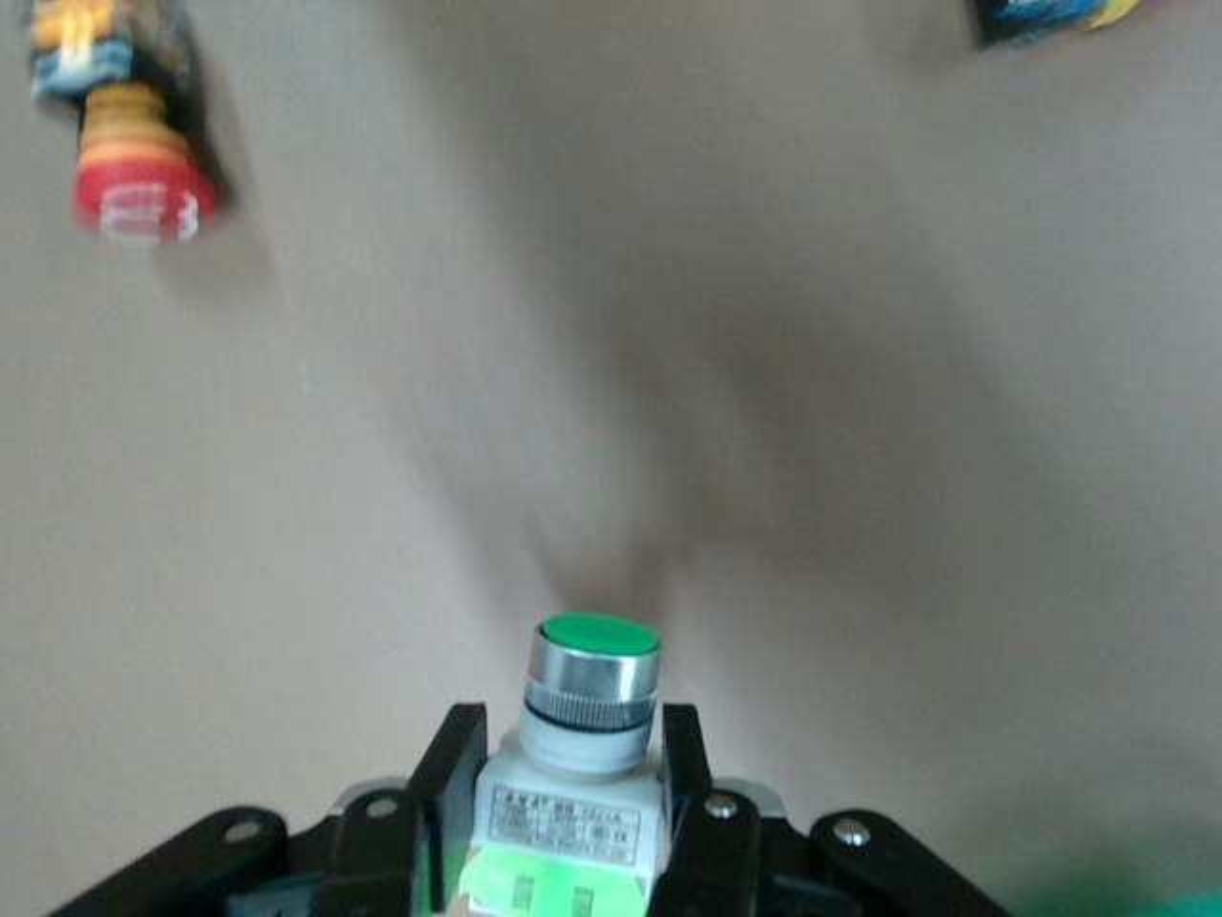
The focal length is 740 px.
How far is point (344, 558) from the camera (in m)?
0.252
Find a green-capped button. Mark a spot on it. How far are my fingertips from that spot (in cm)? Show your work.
Where the fingertips would meet: at (570, 746), depth ≈ 16.4 cm
Green-capped button: at (604, 635), depth ≈ 16.0 cm
Ahead = object depth − fingertip depth = 16.0 − 16.4 = -0.4 cm
Right of the fingertips ≈ 0.8 cm
Down from the fingertips ≈ -2.6 cm
Distance = √(ahead² + right² + down²) = √((-0.4)² + 0.8² + (-2.6)²) = 2.7 cm
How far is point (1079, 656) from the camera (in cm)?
24.4
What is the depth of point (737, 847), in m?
0.105
